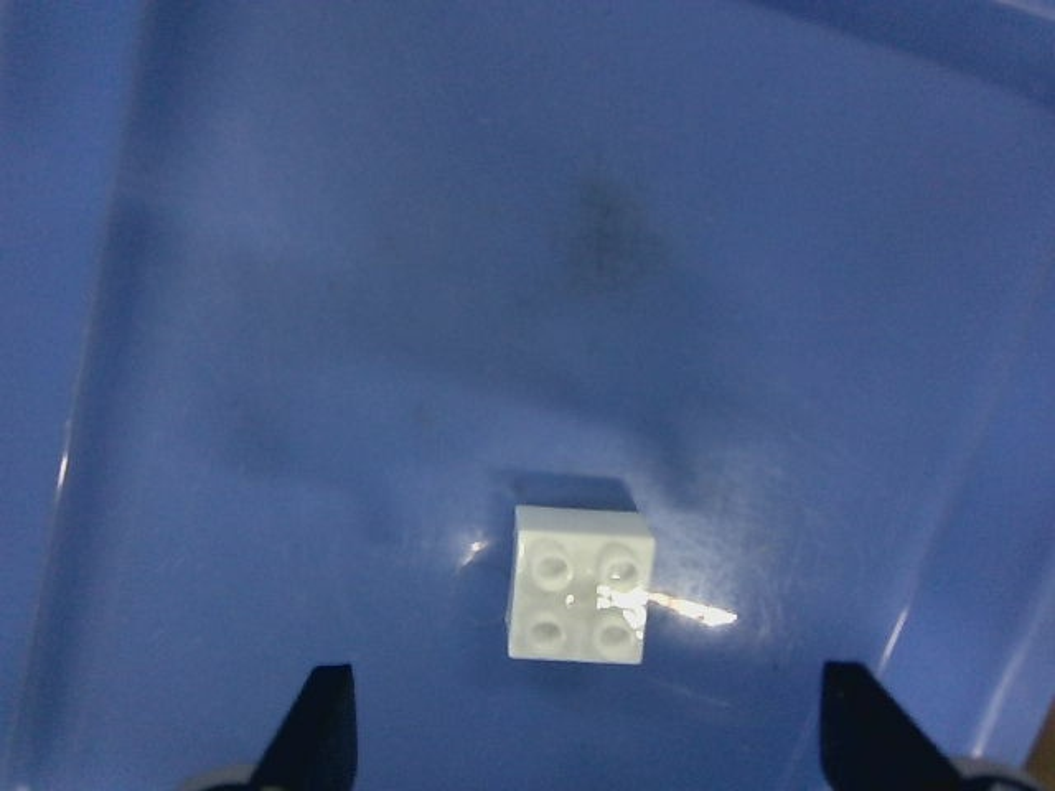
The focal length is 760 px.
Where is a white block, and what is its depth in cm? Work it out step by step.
Position in the image: (581, 561)
Endpoints: (575, 660), (585, 510)
Size in the image = sqrt((585 - 575)^2 + (660 - 510)^2) = 150 px
Physical size: about 3.7 cm
Distance from the camera = focal length * physical size / size in the image = 760 * 3.7 / 150 = 18.7 cm
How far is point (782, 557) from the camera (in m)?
0.209
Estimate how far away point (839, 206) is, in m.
0.192
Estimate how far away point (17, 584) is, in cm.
18.7
